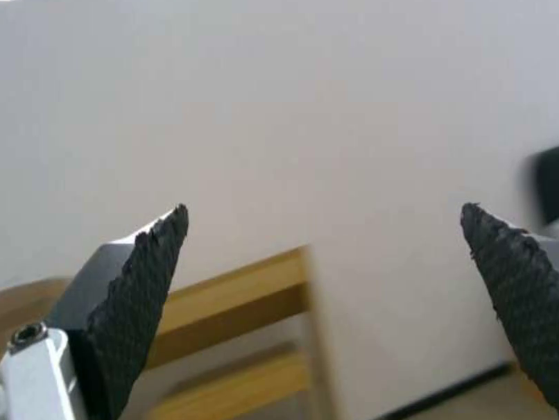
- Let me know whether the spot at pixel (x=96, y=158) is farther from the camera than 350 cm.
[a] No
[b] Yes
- [a] No
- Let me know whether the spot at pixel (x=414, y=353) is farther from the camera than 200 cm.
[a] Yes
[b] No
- [b] No
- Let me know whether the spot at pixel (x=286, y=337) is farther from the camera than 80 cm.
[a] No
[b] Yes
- [b] Yes
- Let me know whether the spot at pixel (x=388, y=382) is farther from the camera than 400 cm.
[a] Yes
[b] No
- [b] No
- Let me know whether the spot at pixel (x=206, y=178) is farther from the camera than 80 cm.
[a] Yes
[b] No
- [a] Yes
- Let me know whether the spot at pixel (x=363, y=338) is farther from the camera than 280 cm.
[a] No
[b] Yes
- [a] No
